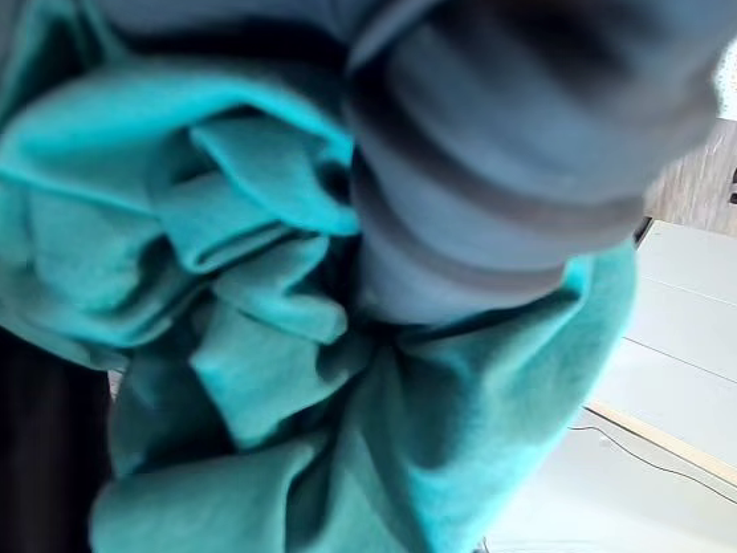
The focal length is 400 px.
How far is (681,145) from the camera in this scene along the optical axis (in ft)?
0.201

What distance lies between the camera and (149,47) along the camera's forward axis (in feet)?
0.235

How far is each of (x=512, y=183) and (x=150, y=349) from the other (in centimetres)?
8.1

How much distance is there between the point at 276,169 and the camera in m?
0.075

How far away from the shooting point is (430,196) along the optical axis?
0.064 meters

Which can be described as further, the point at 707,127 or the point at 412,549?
the point at 412,549

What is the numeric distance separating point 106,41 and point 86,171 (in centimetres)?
2.4

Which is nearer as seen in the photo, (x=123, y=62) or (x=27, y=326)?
(x=123, y=62)

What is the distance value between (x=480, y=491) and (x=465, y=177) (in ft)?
0.196

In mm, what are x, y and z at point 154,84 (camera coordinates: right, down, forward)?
(-37, -33, 72)

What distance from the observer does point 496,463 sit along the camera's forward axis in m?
0.078

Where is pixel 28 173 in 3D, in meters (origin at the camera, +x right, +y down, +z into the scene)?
(-0.066, -0.020, 0.081)

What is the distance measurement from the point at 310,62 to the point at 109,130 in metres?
0.041

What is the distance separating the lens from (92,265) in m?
0.082

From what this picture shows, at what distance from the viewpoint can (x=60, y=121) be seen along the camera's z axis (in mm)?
76

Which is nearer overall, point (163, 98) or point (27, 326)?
point (163, 98)

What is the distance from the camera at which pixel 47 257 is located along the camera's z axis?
8.3cm

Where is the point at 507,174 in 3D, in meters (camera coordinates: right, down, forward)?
(0.021, -0.016, 0.062)

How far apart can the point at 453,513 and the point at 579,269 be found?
55 mm

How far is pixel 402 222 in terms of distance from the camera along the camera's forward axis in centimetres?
7.0

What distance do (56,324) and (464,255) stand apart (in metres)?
0.089
